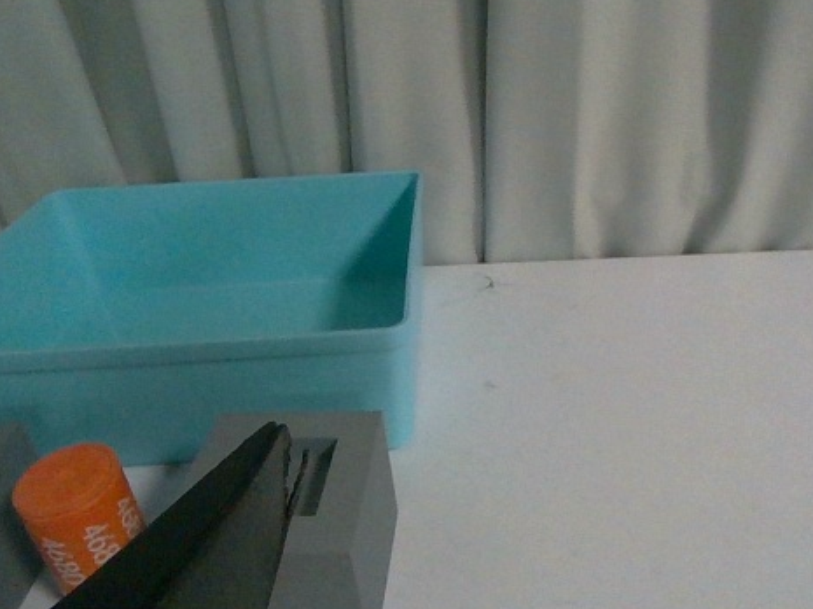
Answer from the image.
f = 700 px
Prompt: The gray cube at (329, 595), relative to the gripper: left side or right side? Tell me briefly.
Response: Left, I think.

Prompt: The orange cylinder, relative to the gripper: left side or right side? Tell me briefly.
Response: Left, I think.

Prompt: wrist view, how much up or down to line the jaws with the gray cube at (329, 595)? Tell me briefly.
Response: Approximately 21.1cm down.

